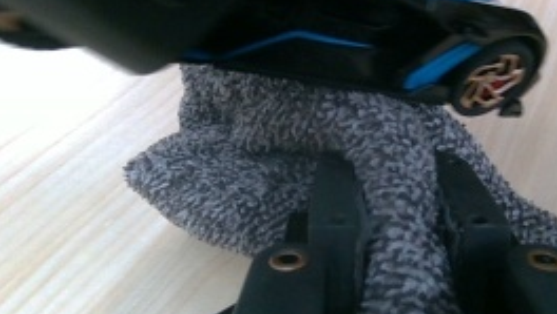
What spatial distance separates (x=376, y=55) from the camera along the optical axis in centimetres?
9.0

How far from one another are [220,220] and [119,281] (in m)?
0.07

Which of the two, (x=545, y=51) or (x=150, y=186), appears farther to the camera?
(x=150, y=186)

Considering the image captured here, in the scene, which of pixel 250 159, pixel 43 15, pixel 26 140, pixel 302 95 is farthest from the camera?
pixel 26 140

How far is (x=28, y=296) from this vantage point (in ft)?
0.55

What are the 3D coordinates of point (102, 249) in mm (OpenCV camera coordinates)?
(-63, 34, 176)

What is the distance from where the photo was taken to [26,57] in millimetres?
230

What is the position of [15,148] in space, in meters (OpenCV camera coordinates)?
(-0.106, -0.003, 0.202)

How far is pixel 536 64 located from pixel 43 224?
17.5cm

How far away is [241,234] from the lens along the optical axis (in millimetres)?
112

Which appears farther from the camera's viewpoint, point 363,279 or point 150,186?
point 150,186

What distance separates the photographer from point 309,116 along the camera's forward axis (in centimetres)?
10.3

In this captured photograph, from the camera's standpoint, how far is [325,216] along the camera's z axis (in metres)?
0.08

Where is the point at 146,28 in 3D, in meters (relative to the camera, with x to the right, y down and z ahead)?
(-0.015, -0.015, 0.056)

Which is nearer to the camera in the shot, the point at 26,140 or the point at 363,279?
the point at 363,279

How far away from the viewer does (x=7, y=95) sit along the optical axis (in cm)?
21.7

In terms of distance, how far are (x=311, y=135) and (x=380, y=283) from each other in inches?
1.62

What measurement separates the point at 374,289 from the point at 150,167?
0.07m

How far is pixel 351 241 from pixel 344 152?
0.089ft

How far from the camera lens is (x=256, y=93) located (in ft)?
0.38

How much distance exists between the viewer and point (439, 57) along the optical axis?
0.09m

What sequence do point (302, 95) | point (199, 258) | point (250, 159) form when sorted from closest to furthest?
point (302, 95), point (250, 159), point (199, 258)

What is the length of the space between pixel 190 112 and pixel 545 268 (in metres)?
0.10
